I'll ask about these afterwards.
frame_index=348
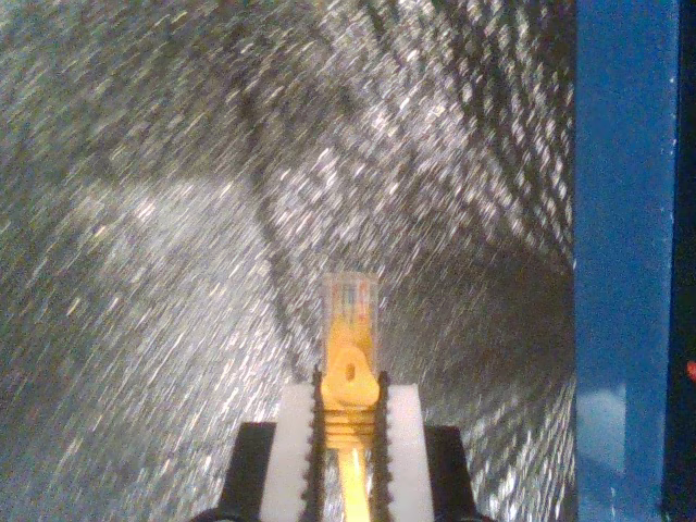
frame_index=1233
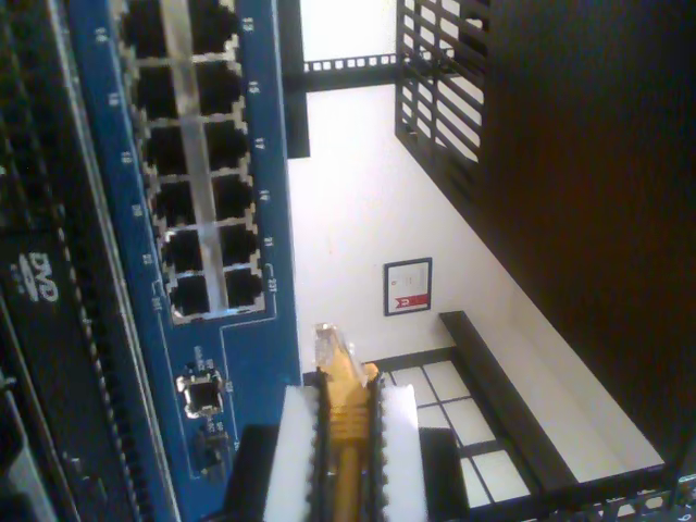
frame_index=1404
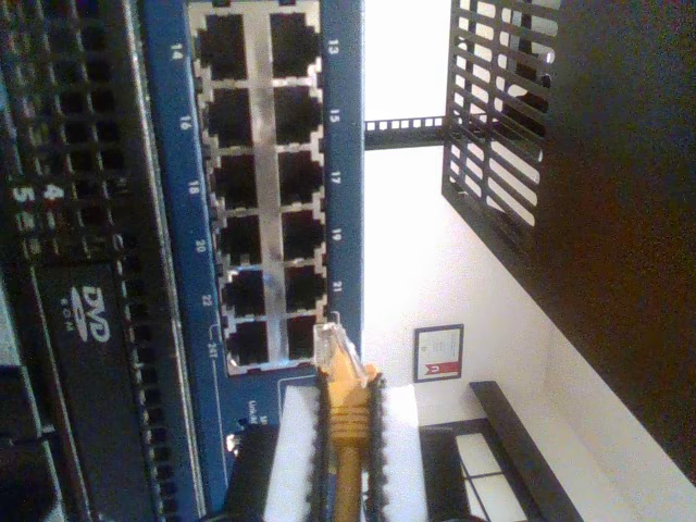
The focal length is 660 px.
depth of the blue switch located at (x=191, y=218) 147 mm.
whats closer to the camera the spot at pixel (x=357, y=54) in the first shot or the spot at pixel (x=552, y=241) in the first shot The spot at pixel (x=357, y=54) in the first shot.
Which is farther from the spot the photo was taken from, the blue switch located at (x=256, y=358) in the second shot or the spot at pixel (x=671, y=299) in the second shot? The spot at pixel (x=671, y=299) in the second shot.
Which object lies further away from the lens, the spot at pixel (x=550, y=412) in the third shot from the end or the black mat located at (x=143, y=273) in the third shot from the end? The spot at pixel (x=550, y=412) in the third shot from the end.
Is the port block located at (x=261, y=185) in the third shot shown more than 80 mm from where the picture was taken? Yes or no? Yes.
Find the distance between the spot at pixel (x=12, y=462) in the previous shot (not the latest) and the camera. 176 mm.
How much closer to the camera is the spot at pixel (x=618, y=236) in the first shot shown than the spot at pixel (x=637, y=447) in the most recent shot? 2087 mm.
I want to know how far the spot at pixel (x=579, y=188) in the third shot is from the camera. 357 mm.
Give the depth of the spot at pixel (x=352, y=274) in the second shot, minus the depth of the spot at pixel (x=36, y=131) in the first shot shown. 2571 mm.
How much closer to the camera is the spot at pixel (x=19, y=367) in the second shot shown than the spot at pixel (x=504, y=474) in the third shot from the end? 206 mm.
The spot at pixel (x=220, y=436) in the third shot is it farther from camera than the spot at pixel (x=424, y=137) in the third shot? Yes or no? No.
